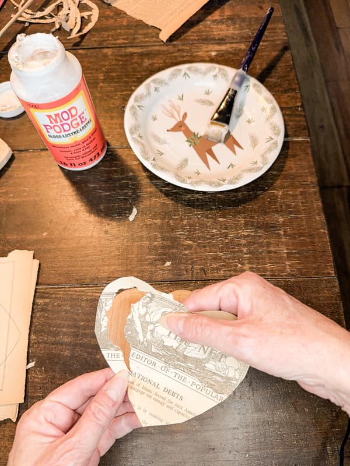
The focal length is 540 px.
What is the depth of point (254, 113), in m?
0.637
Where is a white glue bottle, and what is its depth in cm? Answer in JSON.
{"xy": [57, 99], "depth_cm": 49.7}
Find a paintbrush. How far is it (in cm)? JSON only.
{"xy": [235, 85], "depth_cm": 63.6}
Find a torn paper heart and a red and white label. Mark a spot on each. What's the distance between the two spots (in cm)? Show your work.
Torn paper heart: pixel (160, 355), depth ≈ 51.9 cm
Red and white label: pixel (70, 129), depth ≈ 53.4 cm
Difference in the image plane ≈ 23.8 cm
Depth difference = 53.4 − 51.9 = 1.5 cm
Distance = √(difference in the image plane² + depth difference²) = √(23.8² + 1.5²) = 23.8 cm
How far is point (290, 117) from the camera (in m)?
0.647
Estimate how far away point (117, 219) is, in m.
0.594
